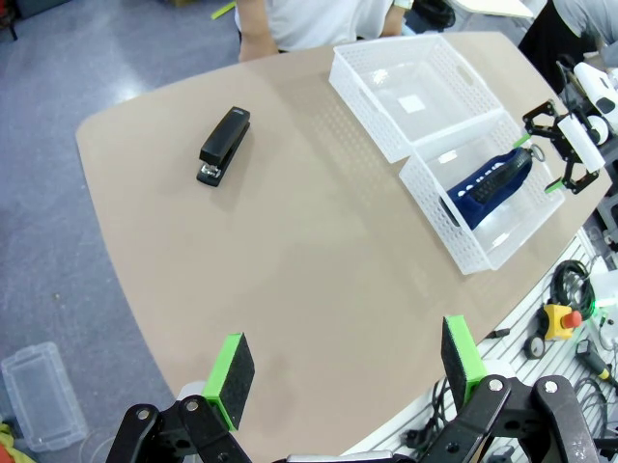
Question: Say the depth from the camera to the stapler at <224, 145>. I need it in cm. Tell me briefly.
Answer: The depth of the stapler at <224, 145> is 42.8 centimetres.

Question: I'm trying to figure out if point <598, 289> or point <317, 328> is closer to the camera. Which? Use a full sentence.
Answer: In this photo, of point <598, 289> and point <317, 328>, the one closer to the camera is point <317, 328>.

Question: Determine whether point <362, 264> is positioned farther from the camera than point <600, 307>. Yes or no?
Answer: No.

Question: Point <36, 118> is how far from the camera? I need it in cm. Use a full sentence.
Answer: From the viewpoint of this photo, point <36, 118> is 134.7 centimetres away.

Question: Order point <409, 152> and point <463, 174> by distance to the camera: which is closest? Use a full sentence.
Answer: Checking point <409, 152> against point <463, 174>, the one with less depth is point <409, 152>.

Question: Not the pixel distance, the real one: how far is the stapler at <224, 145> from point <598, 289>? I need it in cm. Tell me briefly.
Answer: From the stapler at <224, 145> to point <598, 289> it is 97.1 centimetres.

